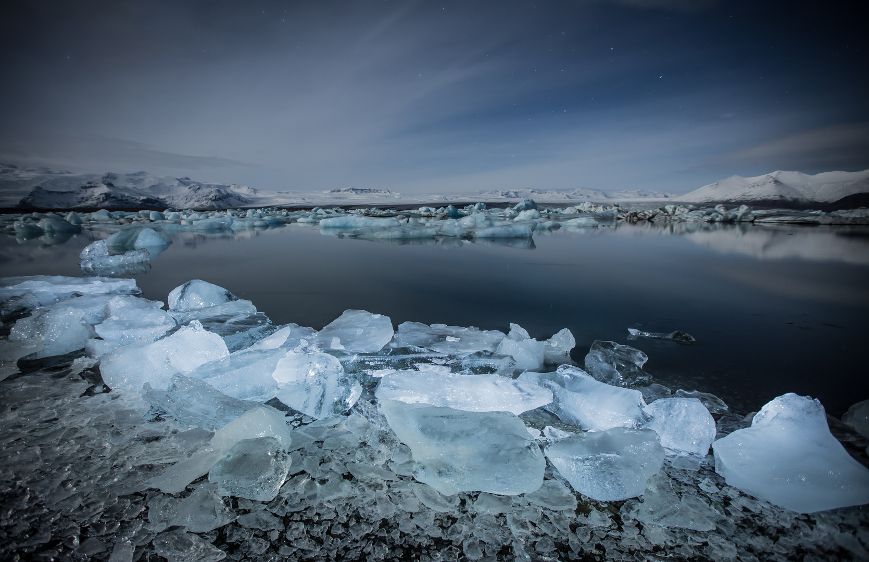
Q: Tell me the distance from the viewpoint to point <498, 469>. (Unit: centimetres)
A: Around 120.5 centimetres.
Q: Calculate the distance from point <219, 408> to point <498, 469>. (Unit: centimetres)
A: I'd say 100.9 centimetres.
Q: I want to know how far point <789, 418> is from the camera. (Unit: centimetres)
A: Around 133.8 centimetres.
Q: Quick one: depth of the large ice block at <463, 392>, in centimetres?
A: 159.7 centimetres from the camera.
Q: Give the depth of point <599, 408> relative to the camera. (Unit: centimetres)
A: The camera is 152.0 centimetres from point <599, 408>.
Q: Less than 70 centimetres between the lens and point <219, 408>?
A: no
